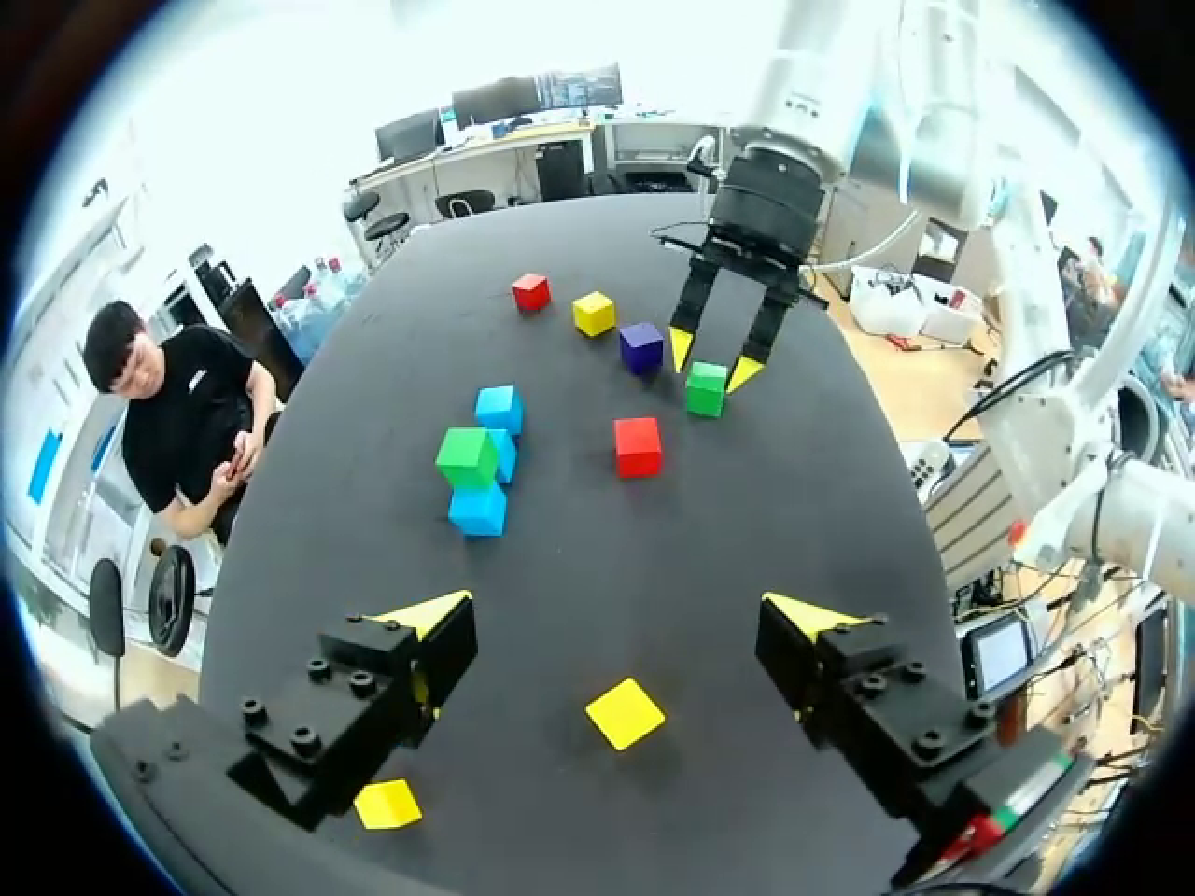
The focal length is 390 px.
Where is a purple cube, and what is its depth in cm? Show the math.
Location: (645, 348)
Endpoints: (641, 323), (641, 376)
Size in the image = 376 - 323 = 53 px
Actual size: about 4.8 cm
Distance = focal length * actual size / size in the image = 390 * 4.8 / 53 = 35.3 cm
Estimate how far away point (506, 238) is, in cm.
56.6
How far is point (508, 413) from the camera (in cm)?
29.6
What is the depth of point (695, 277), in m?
0.275
